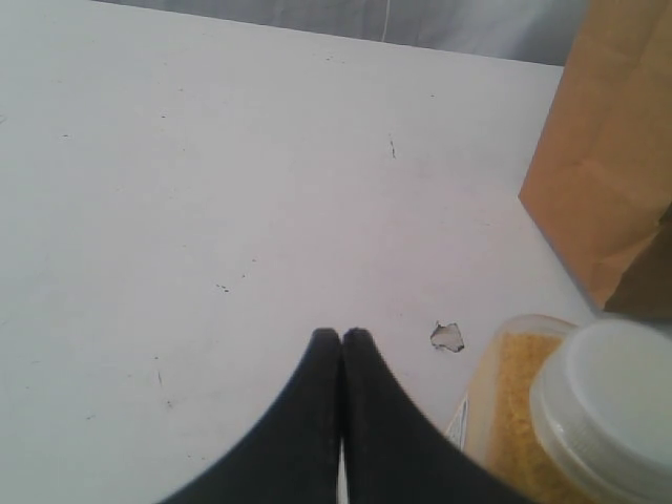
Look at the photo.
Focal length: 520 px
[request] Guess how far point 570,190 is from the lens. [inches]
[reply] 14.4 inches
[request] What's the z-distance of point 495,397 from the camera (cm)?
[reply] 15.4 centimetres
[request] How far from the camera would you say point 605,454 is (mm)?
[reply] 109 millimetres
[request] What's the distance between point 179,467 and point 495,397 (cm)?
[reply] 16.3 centimetres
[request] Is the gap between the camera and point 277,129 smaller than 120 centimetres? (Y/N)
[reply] Y
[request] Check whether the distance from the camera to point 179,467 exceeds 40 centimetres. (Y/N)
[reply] N
